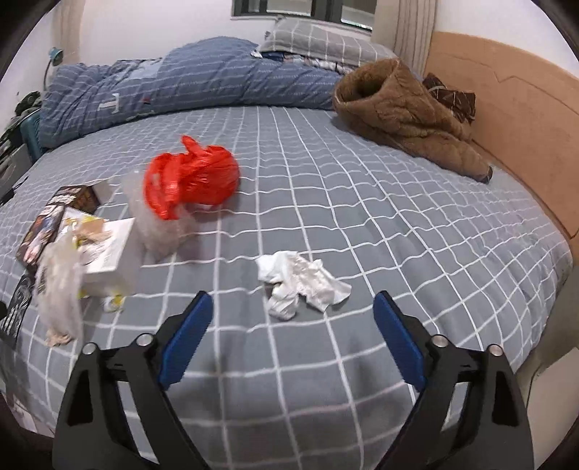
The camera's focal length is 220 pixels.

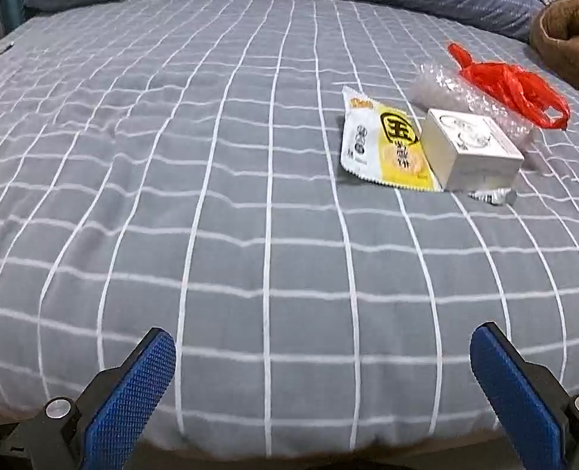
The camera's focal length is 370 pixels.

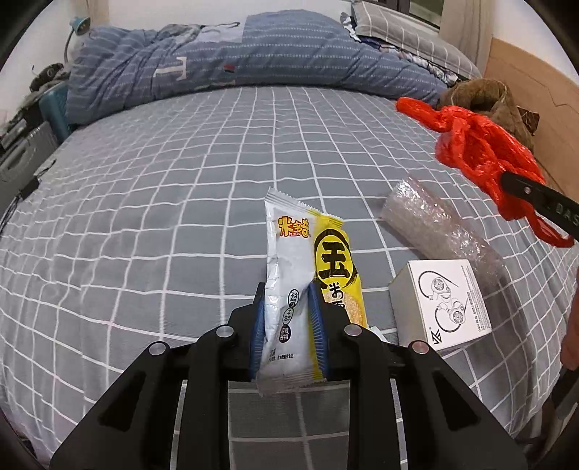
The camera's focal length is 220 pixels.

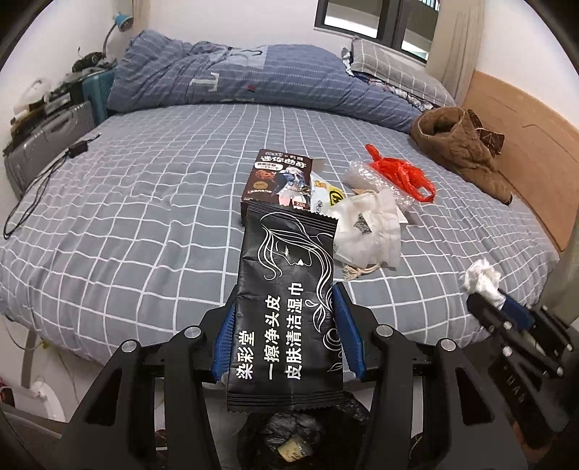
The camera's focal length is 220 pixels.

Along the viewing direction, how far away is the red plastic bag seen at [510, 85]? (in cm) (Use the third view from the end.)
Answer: 28.9cm
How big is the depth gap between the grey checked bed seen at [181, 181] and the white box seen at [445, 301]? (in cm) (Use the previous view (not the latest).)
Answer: 13.0cm
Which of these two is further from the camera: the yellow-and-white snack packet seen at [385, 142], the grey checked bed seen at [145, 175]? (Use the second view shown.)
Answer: The yellow-and-white snack packet
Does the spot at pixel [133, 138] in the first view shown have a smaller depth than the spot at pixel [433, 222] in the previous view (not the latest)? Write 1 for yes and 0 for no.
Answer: 0
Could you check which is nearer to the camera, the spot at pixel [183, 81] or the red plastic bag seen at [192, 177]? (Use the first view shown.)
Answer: The red plastic bag seen at [192, 177]
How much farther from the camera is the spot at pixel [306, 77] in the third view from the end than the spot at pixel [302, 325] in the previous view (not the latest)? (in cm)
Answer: 30.0cm
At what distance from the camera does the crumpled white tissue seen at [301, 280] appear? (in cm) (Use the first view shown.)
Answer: 17.5cm
